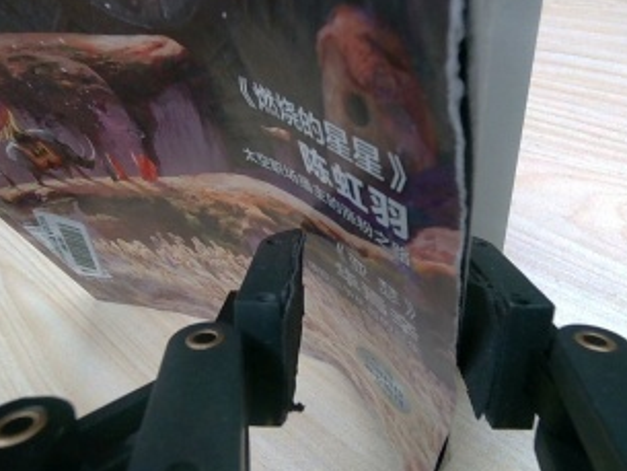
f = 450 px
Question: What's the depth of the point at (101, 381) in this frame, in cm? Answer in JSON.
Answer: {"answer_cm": 19.6}

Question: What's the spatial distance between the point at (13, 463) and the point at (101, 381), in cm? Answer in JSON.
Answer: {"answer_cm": 15.9}

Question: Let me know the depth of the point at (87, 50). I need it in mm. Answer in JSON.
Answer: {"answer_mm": 93}

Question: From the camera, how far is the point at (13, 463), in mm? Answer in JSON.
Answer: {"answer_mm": 52}

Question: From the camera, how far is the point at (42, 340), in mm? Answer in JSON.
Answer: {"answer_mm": 218}

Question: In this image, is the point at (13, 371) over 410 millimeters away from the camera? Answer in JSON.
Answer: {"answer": false}

